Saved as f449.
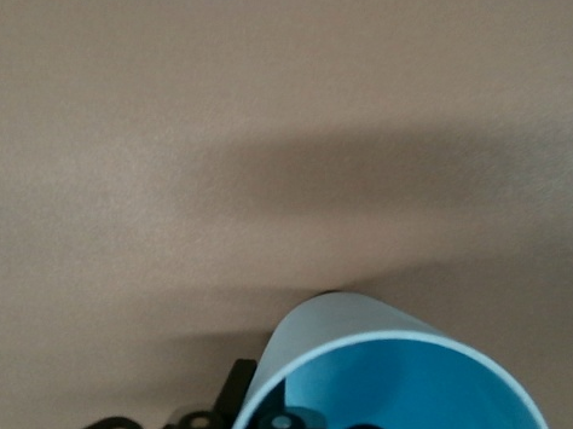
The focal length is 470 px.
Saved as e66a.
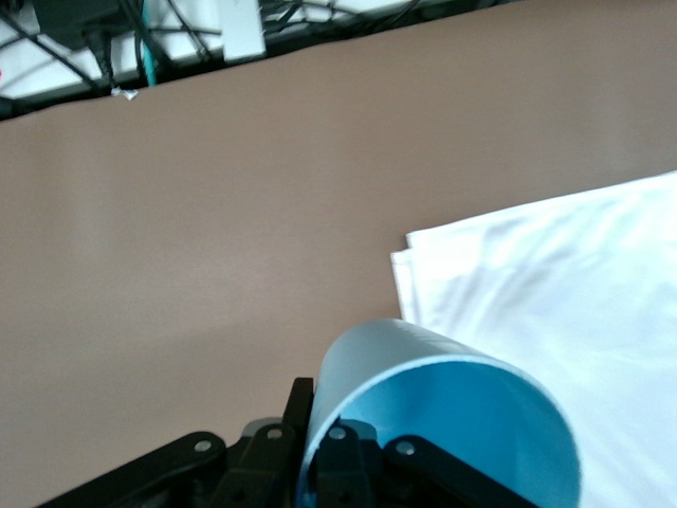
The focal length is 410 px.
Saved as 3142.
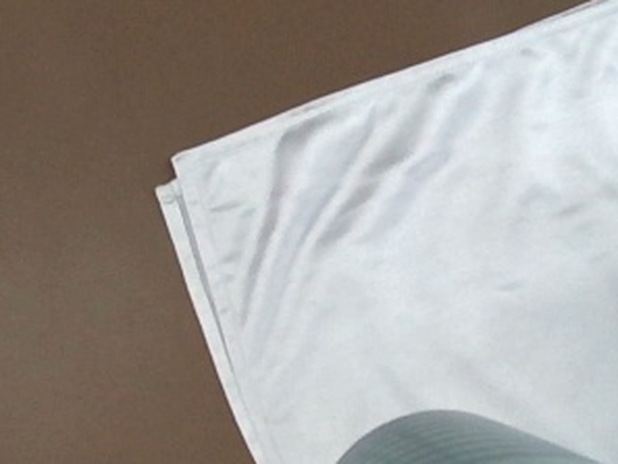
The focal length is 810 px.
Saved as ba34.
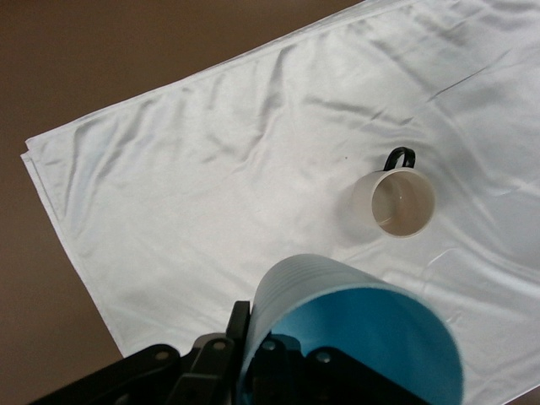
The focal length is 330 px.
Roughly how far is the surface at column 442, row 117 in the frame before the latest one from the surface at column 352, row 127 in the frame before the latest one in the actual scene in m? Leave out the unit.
0.058
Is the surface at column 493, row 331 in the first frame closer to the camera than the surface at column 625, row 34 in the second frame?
Yep
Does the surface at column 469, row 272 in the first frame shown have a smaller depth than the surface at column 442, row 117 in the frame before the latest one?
Yep
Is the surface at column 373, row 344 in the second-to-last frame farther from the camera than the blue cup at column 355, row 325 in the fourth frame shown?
Yep
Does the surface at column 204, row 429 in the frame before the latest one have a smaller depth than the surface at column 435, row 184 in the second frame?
Nope
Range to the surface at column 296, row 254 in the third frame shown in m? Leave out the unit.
0.527
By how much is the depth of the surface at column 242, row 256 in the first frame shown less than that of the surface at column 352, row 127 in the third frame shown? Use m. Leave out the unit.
0.347
